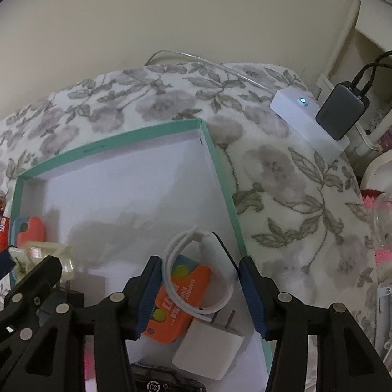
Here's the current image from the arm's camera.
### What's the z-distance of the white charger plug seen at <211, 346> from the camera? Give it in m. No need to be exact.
Looks like 0.10 m.

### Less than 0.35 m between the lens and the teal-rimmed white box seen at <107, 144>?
Yes

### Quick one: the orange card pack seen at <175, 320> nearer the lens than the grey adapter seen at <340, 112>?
Yes

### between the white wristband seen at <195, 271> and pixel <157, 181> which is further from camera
Pixel <157, 181> is more distant.

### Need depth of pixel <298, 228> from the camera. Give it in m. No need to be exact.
Its depth is about 0.17 m.

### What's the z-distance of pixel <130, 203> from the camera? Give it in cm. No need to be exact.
Pixel <130, 203> sits about 17 cm away.

